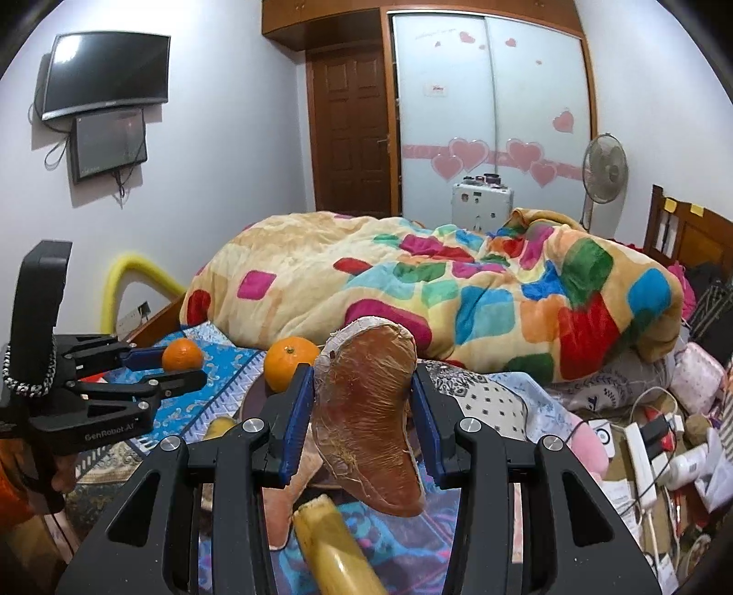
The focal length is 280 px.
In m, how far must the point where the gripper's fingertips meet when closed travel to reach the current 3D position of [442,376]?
0.200

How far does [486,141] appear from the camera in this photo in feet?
5.187

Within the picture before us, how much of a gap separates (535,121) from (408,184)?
109.2 cm

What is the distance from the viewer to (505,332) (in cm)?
46.3

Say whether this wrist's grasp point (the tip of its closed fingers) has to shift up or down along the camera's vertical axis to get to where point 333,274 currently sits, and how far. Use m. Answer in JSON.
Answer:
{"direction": "up", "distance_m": 0.102}

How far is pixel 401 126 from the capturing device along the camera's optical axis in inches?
67.85

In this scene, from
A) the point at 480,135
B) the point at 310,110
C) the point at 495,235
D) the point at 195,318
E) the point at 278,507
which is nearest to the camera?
the point at 278,507

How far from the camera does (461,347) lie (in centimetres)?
48.5

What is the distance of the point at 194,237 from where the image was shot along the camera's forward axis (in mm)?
1445

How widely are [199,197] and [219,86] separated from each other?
81.5 cm

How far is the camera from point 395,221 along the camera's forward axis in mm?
1034

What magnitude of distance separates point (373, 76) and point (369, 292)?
255.2 centimetres

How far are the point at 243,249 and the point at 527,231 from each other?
909 millimetres

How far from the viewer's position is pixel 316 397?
111 millimetres

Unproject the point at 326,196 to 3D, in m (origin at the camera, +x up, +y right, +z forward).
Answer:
(1.090, -0.324, 2.734)

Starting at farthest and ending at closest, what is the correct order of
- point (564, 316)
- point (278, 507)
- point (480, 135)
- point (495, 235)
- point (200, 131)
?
1. point (480, 135)
2. point (200, 131)
3. point (495, 235)
4. point (564, 316)
5. point (278, 507)

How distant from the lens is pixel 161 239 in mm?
1204

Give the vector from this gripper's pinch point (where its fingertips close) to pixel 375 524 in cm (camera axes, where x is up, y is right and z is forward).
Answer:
(-13.2, 1.2, 3.8)

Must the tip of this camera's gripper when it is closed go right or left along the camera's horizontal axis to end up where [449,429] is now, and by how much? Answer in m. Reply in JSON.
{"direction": "right", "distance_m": 0.025}

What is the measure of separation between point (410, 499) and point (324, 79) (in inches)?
120.65

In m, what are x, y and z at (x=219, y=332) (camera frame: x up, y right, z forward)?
(-0.059, -0.283, 0.528)

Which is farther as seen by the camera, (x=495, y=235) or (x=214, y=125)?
(x=214, y=125)

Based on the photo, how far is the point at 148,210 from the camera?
3.565 feet

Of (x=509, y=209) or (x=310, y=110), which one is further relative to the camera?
(x=310, y=110)

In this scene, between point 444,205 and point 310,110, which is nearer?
point 444,205

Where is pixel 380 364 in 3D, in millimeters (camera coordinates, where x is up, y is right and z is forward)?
(-24, 9, 110)

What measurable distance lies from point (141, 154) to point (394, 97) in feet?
5.316
